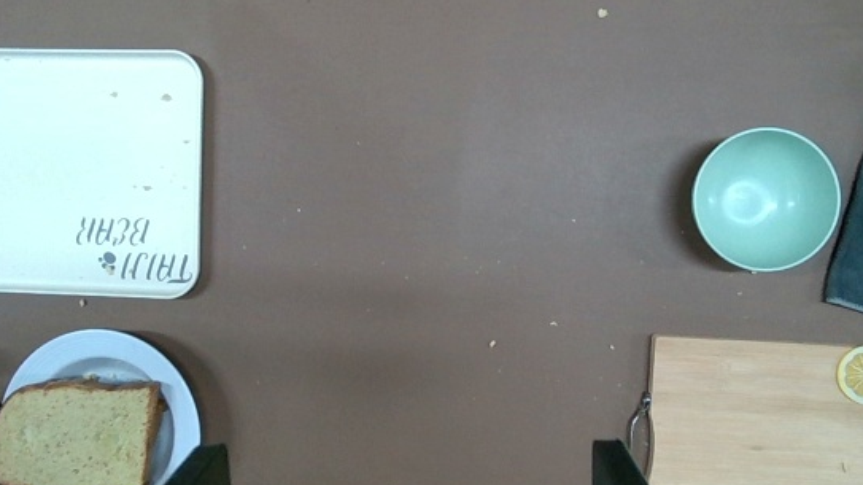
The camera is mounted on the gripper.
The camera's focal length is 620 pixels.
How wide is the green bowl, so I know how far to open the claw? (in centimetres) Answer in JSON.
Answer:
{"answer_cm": 13.0}
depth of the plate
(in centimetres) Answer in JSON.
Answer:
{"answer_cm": 63.9}
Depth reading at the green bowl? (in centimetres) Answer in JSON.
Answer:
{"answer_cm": 60.6}
